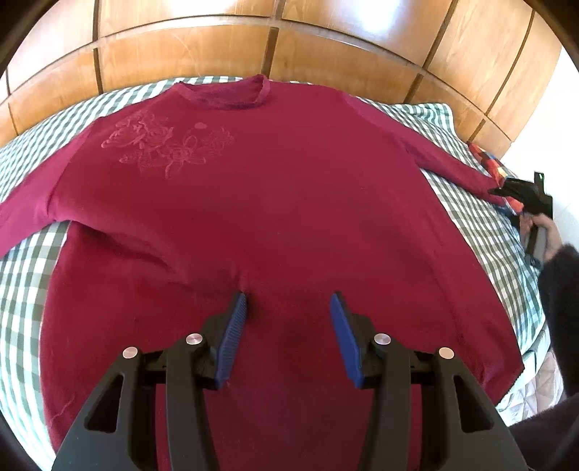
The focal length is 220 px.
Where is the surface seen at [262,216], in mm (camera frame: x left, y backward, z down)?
(18, -146, -18)

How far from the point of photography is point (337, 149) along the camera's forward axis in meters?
0.201

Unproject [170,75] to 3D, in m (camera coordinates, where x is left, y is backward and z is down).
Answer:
(0.264, -0.341, -0.376)

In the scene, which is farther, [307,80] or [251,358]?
[307,80]

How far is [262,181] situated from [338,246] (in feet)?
0.241

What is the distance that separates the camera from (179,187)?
145mm

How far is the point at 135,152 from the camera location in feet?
0.512

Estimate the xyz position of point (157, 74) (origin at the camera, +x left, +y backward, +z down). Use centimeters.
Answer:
(29.4, -32.8, -37.9)

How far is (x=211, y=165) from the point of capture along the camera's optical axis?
0.531ft

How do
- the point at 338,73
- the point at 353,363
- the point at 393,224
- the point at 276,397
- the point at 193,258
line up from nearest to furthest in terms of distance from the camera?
the point at 353,363, the point at 276,397, the point at 193,258, the point at 393,224, the point at 338,73

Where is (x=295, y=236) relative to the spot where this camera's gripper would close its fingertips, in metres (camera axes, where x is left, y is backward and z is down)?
(-0.005, -0.013, -0.039)

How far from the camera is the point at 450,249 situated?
171mm

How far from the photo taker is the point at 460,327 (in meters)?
0.130

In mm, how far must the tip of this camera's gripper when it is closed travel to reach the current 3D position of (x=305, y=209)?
65

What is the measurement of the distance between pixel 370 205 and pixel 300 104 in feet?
0.557

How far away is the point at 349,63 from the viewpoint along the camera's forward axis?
0.384 metres

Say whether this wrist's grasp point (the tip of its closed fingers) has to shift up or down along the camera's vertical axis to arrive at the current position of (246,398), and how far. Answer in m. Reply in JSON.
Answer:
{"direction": "down", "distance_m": 0.043}

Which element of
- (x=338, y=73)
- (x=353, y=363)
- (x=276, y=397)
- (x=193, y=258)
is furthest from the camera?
(x=338, y=73)

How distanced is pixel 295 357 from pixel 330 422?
0.146 feet

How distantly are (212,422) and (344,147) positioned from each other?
245 millimetres

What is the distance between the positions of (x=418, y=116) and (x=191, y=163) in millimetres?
634

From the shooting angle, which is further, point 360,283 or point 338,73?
point 338,73

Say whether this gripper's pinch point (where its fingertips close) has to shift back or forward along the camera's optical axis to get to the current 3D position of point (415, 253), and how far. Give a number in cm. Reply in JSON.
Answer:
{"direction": "forward", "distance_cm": 2.7}

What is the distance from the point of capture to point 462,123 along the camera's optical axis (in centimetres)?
52.9

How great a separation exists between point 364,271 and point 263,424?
111 mm

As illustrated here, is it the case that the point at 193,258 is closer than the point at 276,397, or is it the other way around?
the point at 276,397

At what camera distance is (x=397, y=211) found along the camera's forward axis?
173mm
